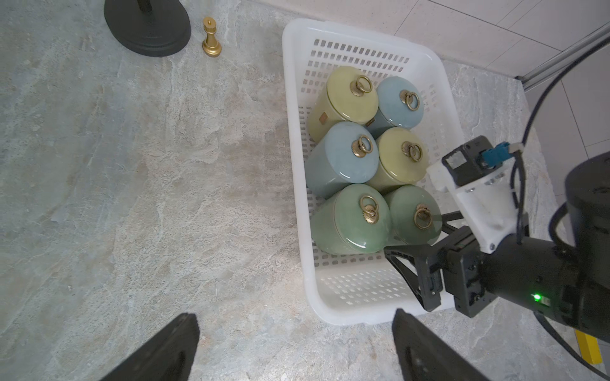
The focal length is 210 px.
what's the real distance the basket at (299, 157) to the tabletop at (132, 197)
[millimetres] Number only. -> 217
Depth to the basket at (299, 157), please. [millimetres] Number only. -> 234
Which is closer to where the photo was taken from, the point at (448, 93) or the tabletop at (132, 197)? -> tabletop at (132, 197)
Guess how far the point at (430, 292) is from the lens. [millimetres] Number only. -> 209
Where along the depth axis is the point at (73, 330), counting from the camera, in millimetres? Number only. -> 228
